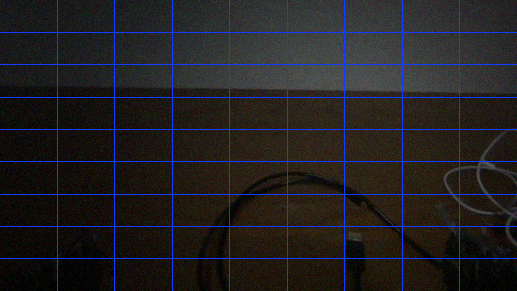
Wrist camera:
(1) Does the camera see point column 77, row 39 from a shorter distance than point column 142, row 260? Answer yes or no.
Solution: no
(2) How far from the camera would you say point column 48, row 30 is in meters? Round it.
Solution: ~0.56 metres
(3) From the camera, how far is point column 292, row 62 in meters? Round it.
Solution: ~0.59 metres
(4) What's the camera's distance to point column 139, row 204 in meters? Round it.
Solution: ~0.36 metres
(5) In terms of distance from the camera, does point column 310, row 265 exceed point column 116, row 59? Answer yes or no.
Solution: no
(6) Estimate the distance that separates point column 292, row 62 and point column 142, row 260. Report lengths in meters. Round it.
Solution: ~0.41 metres
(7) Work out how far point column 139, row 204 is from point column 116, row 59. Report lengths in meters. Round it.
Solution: ~0.33 metres
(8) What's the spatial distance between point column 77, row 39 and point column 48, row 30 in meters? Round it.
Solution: ~0.05 metres
